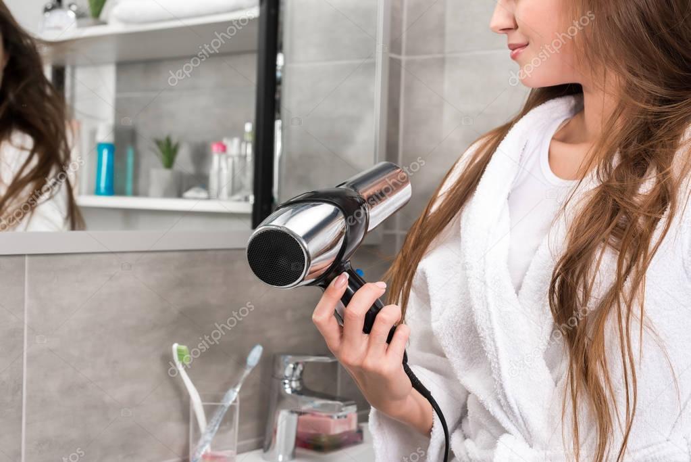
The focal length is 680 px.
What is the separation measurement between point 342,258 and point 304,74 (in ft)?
2.37

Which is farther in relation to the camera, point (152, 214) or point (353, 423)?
point (152, 214)

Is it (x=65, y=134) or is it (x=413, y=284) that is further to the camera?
(x=65, y=134)

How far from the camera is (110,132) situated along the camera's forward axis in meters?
1.54

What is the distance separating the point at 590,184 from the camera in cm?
85

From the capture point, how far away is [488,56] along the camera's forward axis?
48.5 inches

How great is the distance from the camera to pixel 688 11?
84cm

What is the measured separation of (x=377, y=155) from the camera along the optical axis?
126cm

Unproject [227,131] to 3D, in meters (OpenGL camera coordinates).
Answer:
(-0.27, 0.23, -1.54)

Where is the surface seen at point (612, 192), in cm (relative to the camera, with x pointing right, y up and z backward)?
(32, 5, -80)

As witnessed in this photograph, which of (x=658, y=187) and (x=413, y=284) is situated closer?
(x=658, y=187)

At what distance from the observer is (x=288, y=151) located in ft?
4.31

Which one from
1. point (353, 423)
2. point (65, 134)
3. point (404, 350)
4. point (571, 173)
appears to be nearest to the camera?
point (404, 350)

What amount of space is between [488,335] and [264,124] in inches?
26.0

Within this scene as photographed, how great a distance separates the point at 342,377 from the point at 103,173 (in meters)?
0.71

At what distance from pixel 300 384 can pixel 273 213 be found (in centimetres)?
52

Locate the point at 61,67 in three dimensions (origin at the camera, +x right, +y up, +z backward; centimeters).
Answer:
(-60, 34, -142)

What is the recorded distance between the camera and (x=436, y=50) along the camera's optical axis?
4.27 feet

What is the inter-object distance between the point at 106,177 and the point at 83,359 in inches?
29.7

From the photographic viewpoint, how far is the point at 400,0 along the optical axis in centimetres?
132

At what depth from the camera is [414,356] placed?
99 cm

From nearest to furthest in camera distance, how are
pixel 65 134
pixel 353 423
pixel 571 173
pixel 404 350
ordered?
pixel 404 350 < pixel 571 173 < pixel 353 423 < pixel 65 134

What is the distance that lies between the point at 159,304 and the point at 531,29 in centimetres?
61
